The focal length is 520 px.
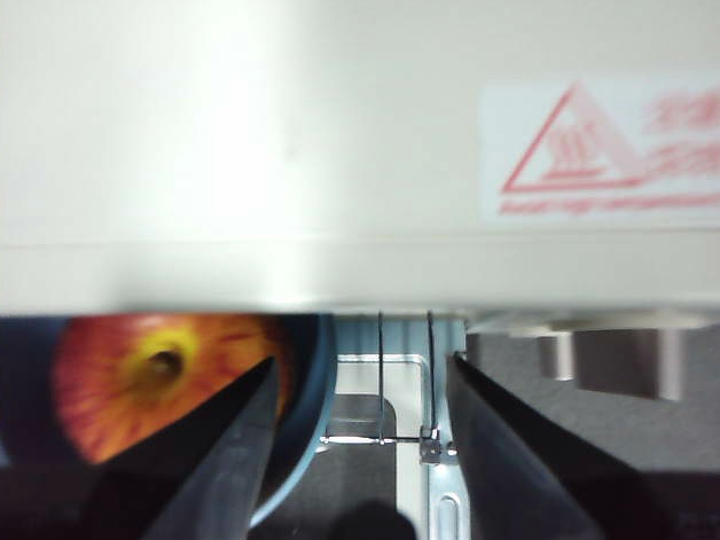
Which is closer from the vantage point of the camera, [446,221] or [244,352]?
[446,221]

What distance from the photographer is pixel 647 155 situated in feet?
0.259

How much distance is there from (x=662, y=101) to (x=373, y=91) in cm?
4.5

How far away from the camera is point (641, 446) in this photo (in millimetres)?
262

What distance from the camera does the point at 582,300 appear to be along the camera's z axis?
8.1cm

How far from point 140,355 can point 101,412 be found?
0.060 feet

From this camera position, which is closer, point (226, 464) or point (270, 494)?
point (226, 464)

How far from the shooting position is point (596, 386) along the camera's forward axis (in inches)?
5.31

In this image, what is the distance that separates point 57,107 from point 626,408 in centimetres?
27.6

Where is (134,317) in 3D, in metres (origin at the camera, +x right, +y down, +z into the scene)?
(-0.064, 0.013, 0.149)

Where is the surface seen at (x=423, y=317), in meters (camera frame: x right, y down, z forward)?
(0.031, 0.023, 0.248)

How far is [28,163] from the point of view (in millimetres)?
94

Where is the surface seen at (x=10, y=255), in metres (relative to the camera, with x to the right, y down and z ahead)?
(-0.062, -0.003, 0.094)

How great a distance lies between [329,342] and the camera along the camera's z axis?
0.524 ft

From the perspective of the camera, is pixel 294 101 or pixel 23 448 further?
pixel 23 448

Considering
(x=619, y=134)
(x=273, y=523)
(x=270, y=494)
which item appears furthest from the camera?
(x=273, y=523)

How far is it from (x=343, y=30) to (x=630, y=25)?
0.045 m

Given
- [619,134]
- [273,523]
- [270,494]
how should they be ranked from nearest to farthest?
[619,134] → [270,494] → [273,523]

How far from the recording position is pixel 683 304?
8.0 centimetres

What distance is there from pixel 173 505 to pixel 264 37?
0.244 feet

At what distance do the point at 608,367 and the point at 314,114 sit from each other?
0.319 ft

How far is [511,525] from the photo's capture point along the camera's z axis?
3.63 inches

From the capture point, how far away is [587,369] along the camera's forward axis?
136 mm
